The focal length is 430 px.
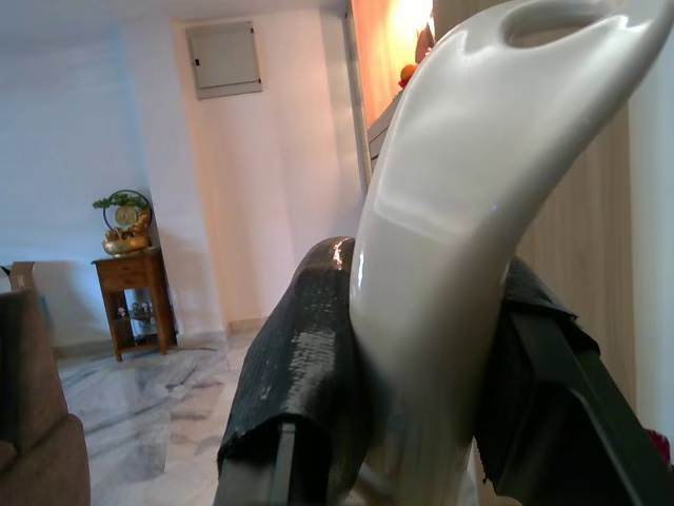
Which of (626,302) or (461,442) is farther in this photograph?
(626,302)

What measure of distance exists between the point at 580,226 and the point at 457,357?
112.6 centimetres

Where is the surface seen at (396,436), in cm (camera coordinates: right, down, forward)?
(0.9, 3.0, 6.6)

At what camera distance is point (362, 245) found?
0.202 ft

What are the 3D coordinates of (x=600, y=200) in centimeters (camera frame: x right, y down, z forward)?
(63.1, -11.2, 102.0)

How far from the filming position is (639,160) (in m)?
0.992

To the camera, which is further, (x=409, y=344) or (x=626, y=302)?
(x=626, y=302)

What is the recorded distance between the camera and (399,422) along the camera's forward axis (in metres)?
0.065

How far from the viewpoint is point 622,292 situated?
105.6cm

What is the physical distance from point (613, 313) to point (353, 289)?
1.229 metres

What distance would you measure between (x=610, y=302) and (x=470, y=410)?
1199 mm

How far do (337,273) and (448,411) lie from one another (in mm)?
27

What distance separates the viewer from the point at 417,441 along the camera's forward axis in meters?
0.067

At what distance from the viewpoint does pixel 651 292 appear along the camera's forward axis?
1.007 meters

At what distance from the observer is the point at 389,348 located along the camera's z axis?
6.0 centimetres

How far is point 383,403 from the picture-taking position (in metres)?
0.064

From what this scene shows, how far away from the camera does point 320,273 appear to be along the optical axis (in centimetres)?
6.9

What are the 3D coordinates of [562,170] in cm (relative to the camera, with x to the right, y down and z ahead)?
(3.4, -1.2, 6.4)
